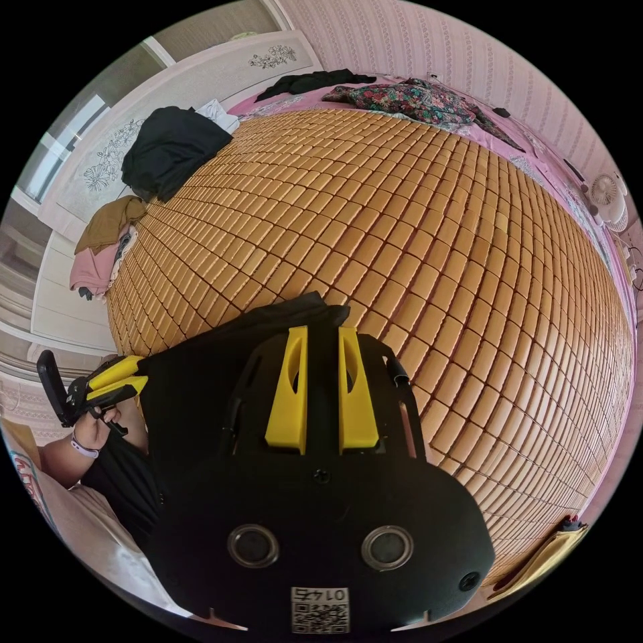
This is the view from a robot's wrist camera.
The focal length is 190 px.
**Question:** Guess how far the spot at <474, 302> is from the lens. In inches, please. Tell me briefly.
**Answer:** Close to 6.2 inches.

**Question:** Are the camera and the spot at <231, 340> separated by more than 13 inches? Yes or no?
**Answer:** No

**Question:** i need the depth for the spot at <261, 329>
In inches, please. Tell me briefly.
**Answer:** Somewhere near 7.5 inches.

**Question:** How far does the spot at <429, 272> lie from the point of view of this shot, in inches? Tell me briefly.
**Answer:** Roughly 6.8 inches.

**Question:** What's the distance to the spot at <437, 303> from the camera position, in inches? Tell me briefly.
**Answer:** Looks like 6.6 inches.

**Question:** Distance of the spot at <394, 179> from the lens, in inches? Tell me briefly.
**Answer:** Approximately 8.0 inches.

